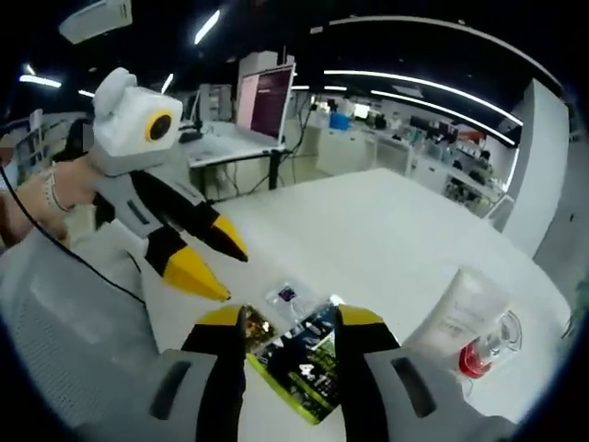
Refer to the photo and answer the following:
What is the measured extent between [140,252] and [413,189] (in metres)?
0.988

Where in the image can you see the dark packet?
(304, 368)

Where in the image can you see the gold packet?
[256, 327]

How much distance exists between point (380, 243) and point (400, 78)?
508.7 cm

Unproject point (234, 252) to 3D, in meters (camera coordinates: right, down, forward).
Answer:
(-0.052, 0.028, 0.170)

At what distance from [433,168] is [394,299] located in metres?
2.155

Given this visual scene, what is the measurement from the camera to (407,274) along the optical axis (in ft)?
1.078

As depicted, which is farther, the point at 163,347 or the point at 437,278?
the point at 437,278

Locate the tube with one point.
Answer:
(460, 313)

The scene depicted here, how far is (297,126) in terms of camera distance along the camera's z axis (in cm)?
326.2

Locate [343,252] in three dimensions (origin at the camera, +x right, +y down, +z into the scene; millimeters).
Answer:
(103, 61, 374)

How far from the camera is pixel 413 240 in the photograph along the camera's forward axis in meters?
0.429

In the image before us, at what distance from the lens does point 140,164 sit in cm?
12.3

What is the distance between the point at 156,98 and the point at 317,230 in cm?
38.6

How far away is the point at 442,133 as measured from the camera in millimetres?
3209

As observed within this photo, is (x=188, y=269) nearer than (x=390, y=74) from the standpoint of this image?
Yes

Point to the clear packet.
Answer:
(287, 296)

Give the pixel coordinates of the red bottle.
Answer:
[483, 354]

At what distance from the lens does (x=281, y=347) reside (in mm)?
206

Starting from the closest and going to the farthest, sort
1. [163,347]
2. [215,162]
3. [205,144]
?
[163,347] → [215,162] → [205,144]

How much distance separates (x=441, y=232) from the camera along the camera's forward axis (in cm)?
47.8

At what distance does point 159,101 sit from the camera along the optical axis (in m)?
0.099
